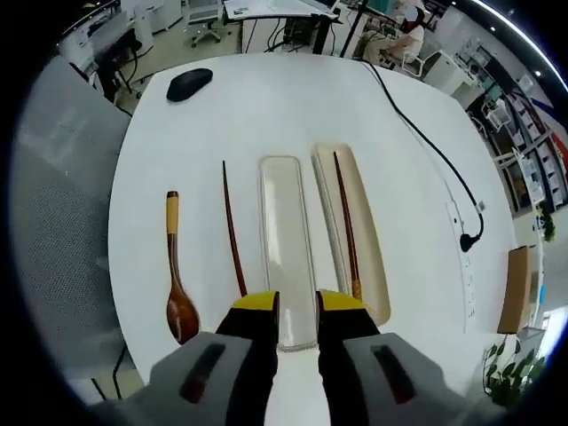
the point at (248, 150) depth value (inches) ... 9.9
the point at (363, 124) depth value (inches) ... 12.2
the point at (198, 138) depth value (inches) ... 9.6
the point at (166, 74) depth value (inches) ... 11.6
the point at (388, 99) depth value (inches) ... 14.4
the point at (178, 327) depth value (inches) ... 5.8
